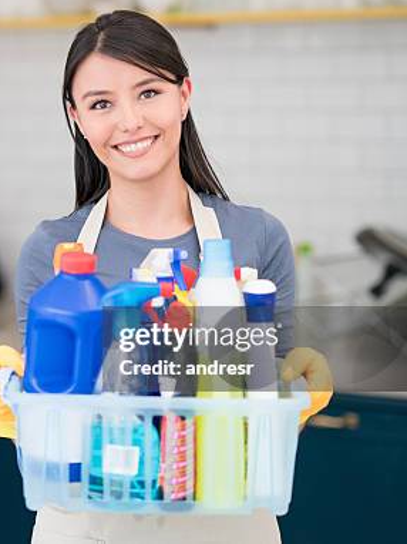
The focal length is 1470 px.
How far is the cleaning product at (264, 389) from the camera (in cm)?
197.5
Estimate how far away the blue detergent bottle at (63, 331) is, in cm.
196.8
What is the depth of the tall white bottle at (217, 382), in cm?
197.3
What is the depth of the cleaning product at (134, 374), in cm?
198.0
